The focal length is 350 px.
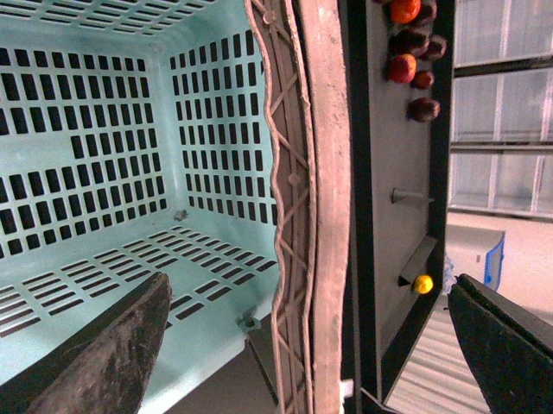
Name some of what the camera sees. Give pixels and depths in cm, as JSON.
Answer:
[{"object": "basket", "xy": [87, 129], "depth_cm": 33.2}]

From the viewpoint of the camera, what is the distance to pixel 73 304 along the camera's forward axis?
0.269 metres

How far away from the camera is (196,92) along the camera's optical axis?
1.207 feet

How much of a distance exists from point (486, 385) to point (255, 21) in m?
0.113

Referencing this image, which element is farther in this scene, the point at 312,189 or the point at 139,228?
the point at 139,228

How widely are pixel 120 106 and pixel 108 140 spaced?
0.038m

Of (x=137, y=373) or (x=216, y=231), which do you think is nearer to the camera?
(x=137, y=373)

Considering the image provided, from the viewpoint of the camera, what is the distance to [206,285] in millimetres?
303

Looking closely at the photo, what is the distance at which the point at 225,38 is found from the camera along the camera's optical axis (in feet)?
1.083

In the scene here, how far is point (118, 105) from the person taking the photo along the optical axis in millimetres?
353

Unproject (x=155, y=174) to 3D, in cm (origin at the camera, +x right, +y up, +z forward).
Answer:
(-13.9, 4.2, 39.6)

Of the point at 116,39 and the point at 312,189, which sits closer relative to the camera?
the point at 312,189

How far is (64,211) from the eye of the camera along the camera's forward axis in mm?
324

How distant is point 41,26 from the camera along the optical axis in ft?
0.938

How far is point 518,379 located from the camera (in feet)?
0.251

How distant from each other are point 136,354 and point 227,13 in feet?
1.036

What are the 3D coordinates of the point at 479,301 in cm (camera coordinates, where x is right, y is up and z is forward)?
(5.3, -2.4, 8.9)

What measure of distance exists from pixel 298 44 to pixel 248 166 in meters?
0.265
